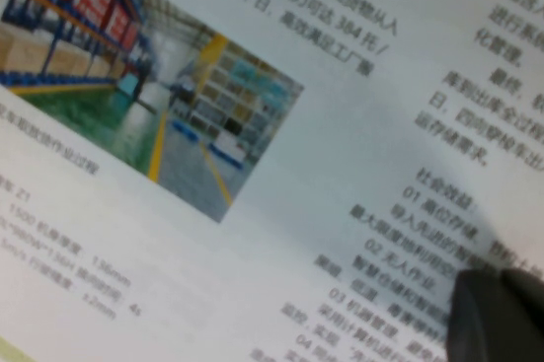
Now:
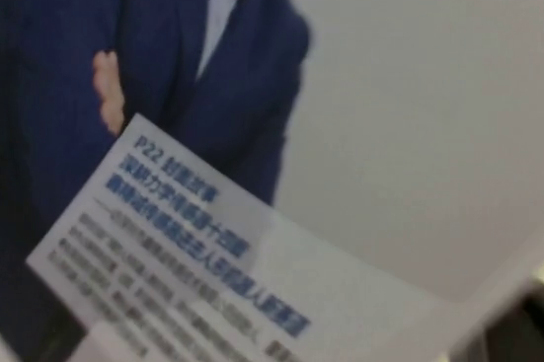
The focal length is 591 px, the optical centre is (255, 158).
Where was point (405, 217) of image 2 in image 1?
out of view
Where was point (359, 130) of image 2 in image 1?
out of view
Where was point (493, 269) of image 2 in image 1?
out of view
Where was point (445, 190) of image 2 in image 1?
out of view
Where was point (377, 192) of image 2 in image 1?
out of view
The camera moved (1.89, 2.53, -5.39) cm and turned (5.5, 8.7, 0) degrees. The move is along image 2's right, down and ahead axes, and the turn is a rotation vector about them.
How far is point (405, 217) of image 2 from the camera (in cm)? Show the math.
Match in image 1: out of view, so can't triangulate
Estimated depth ≈ 17.8 cm
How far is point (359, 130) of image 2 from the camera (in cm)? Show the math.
Match in image 1: out of view, so can't triangulate
Estimated depth ≈ 17.3 cm
